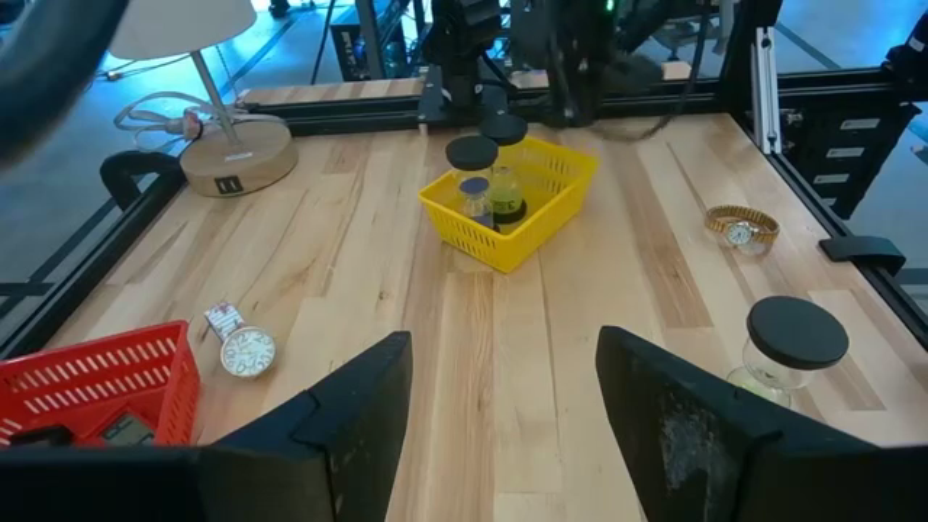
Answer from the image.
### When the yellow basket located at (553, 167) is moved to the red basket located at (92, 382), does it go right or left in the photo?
left

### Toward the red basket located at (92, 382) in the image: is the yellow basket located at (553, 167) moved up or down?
down

